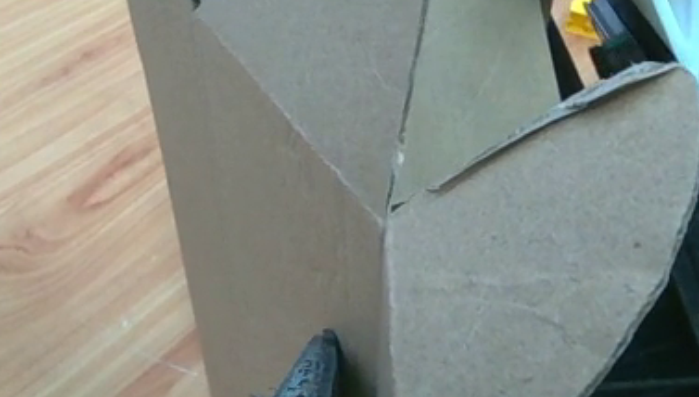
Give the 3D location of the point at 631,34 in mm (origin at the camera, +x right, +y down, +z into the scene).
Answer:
(72, -42, 207)

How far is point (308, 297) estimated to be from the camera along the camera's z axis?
0.143 metres

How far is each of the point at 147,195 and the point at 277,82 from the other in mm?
260

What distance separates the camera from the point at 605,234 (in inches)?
3.78

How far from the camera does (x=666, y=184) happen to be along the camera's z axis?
0.097 meters

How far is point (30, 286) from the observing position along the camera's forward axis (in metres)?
0.339

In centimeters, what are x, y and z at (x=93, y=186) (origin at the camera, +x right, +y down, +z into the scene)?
(-12.0, -0.5, 38.1)

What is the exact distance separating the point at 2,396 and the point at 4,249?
7.3 cm

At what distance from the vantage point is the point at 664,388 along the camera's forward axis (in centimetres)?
22.7

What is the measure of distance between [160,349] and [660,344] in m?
0.195

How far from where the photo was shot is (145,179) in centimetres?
38.7

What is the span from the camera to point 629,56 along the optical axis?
207mm

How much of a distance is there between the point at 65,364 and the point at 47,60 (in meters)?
0.191

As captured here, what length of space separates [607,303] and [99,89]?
1.236 feet

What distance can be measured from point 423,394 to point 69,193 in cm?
31.8

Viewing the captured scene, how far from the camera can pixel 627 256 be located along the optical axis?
94 mm

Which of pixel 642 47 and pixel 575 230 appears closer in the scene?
pixel 575 230

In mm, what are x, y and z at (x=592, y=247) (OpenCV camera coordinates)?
(29, 6, 96)

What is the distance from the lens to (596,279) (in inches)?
3.69
